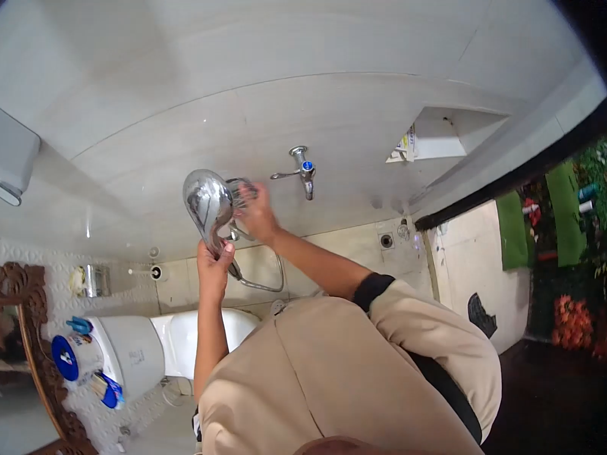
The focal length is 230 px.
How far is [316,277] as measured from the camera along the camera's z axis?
422 mm

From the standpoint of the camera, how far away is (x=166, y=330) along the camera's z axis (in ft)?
3.012

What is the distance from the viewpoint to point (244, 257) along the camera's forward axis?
1.412 meters

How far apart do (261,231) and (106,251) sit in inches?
39.63

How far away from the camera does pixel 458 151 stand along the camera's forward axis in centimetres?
55.9

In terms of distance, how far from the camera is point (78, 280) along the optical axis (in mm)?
612

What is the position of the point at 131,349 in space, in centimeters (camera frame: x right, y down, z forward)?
(-69.3, 50.9, 66.4)

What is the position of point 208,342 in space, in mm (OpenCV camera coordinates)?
(-163, 203, 350)

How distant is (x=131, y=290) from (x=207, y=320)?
1.116 m

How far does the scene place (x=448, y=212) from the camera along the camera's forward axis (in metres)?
1.148

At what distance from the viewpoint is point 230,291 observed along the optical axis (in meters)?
1.334

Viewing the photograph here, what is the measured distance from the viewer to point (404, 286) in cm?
29.9

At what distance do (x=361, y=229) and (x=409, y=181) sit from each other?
0.473 metres

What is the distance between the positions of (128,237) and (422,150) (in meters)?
1.443

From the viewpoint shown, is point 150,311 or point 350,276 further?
point 150,311

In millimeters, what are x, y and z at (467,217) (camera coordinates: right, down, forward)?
(1235, -79, 1424)

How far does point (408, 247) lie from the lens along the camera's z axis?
4.775ft

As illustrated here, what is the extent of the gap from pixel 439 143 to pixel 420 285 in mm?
1078

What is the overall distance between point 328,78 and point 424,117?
531mm
